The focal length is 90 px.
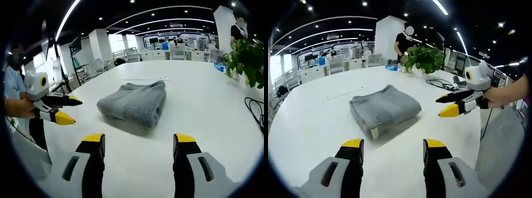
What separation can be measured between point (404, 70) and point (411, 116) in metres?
0.665

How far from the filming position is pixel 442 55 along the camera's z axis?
62.4 centimetres

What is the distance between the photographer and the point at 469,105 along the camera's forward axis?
0.154m

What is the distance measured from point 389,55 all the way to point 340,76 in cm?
270.8

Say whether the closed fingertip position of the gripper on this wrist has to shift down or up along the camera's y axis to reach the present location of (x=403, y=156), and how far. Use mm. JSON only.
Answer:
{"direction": "down", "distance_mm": 73}

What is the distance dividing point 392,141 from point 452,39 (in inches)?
219.30

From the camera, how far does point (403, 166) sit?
0.142 metres

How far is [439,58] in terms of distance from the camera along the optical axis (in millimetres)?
615

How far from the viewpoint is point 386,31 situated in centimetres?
269.9

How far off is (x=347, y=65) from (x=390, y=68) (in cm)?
199.3

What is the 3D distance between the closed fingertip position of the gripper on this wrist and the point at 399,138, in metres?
0.095

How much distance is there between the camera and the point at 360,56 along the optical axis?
8.706 ft

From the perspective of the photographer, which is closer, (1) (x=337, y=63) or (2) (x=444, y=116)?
(2) (x=444, y=116)

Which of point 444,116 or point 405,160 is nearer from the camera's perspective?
point 405,160

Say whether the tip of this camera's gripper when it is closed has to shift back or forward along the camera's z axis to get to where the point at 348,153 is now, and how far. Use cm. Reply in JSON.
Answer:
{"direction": "back", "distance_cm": 6.0}

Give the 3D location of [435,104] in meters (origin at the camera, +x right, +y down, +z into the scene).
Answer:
(0.173, 0.018, 0.369)

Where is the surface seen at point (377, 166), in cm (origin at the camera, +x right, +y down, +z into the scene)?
(-4.0, 13.4, 13.7)

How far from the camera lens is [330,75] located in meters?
0.692

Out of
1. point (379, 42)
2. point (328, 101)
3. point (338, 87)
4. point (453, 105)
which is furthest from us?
point (379, 42)

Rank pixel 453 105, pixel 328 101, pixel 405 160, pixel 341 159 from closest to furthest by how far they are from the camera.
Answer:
pixel 341 159 → pixel 405 160 → pixel 453 105 → pixel 328 101

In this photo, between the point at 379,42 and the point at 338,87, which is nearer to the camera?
the point at 338,87

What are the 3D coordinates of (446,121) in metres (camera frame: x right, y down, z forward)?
(0.180, 0.077, 0.273)

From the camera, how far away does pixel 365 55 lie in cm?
273.3

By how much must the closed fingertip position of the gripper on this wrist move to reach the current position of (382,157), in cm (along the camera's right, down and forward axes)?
(-2.9, 7.3, 3.2)

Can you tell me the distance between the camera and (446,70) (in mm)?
2913

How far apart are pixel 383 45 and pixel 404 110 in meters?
3.592

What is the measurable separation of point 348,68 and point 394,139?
2.694 metres
